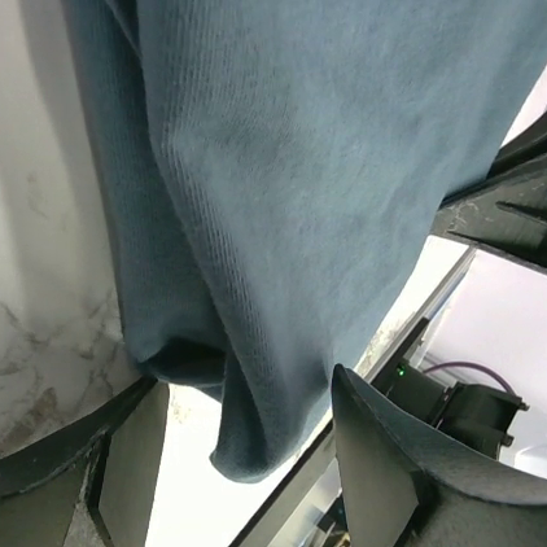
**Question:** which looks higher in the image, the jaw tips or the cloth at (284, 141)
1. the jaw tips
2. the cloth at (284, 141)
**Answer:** 2

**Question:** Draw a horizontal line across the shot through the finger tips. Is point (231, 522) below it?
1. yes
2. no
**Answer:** 1

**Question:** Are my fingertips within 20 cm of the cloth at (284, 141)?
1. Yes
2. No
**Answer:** 1

